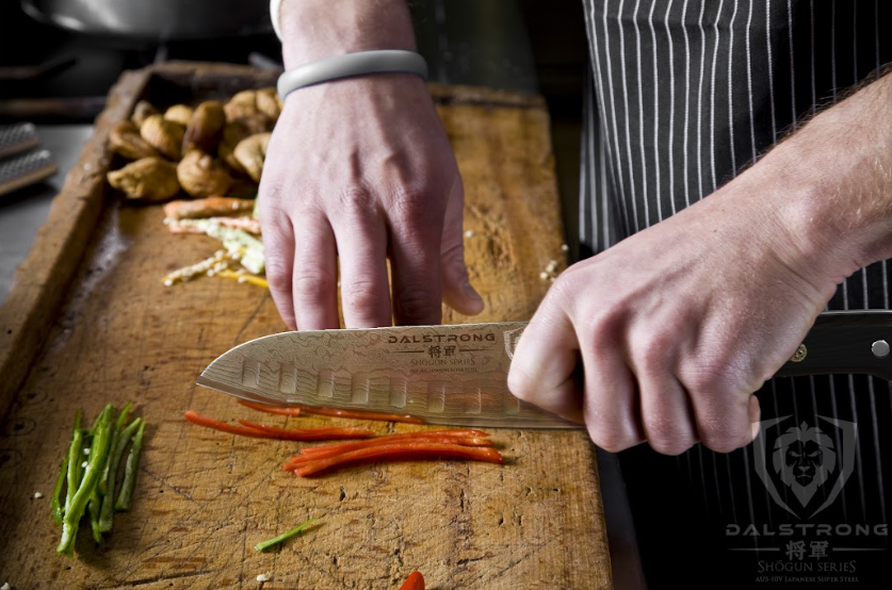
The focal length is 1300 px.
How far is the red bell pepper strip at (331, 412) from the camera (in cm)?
61.9
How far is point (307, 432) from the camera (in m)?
0.610
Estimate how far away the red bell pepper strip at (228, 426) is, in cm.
61.2
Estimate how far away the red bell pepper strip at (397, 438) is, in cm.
60.7
